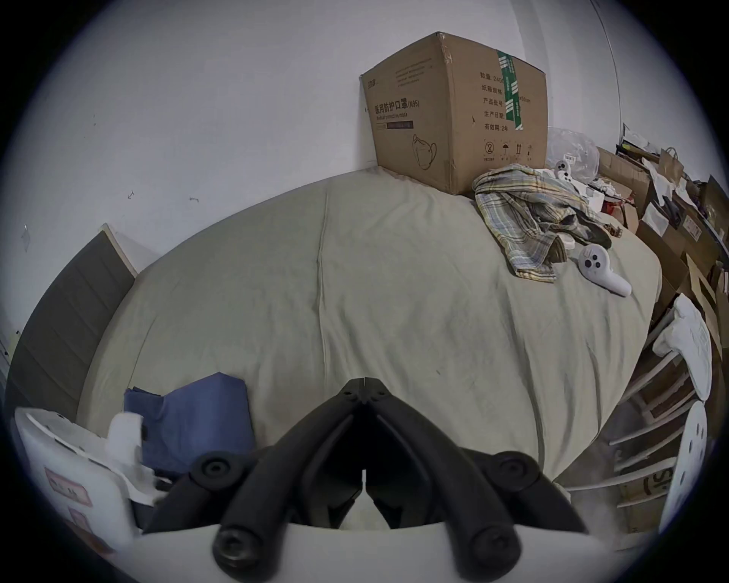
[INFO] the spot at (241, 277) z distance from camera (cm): 42.0
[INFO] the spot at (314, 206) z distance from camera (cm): 64.6
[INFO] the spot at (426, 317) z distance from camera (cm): 26.6
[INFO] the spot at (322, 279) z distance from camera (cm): 35.7
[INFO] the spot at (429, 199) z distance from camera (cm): 54.4
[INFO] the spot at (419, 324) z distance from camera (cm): 26.1
